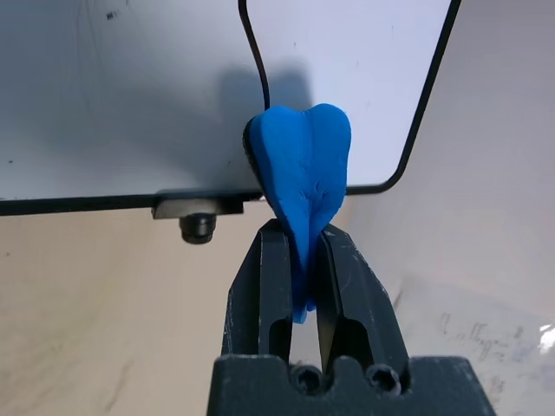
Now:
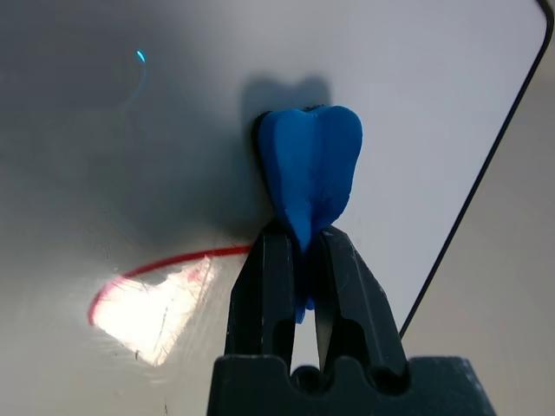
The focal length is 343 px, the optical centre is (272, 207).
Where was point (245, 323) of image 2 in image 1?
on the gripper
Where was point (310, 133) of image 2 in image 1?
moved
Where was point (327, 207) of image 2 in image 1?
moved
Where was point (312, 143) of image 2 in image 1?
moved
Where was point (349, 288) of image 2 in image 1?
on the gripper
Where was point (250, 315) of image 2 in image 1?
on the gripper
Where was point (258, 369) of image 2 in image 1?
on the gripper
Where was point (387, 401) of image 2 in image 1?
on the gripper
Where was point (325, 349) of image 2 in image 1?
on the gripper
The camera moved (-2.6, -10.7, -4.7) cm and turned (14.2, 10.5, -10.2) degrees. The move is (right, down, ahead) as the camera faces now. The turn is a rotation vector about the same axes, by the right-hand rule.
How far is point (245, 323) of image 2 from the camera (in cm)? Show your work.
Match in image 1: it moves with the camera, so can't triangulate
Depth by eye ≈ 8.1 cm
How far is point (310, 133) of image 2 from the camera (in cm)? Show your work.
Match in image 1: it moved, so can't triangulate
Depth by eye ≈ 11.0 cm
